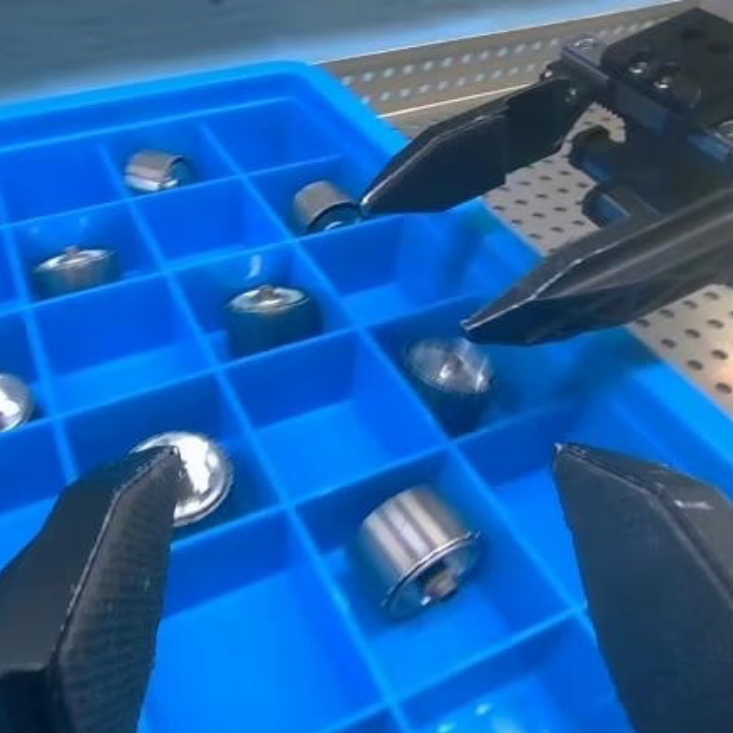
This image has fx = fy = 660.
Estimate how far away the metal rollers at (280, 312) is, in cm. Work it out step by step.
Physical size ≈ 3.4 cm
Edge pixels: (227, 328), (316, 302)
Size in pixels = √((316 − 227)² + (328 − 302)²) = 93 px
Depth = focal length × physical size ÷ size in pixels = 660 × 3.4 ÷ 93 = 24.1 cm
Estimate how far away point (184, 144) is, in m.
0.322
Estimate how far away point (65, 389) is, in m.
0.248
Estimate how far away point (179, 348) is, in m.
0.258
